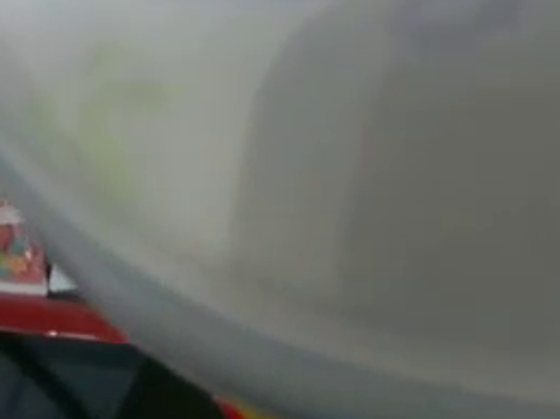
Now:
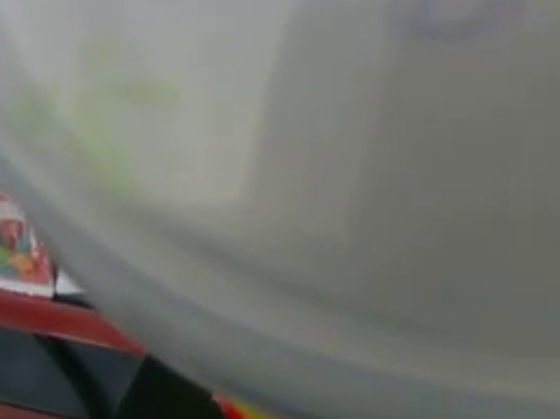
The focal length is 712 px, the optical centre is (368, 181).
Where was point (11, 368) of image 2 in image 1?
out of view
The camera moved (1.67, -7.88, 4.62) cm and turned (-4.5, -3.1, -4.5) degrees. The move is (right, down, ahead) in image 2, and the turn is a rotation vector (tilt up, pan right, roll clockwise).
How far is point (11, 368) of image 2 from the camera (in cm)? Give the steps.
Match in image 1: out of view, so can't triangulate
Estimated depth ≈ 104.8 cm
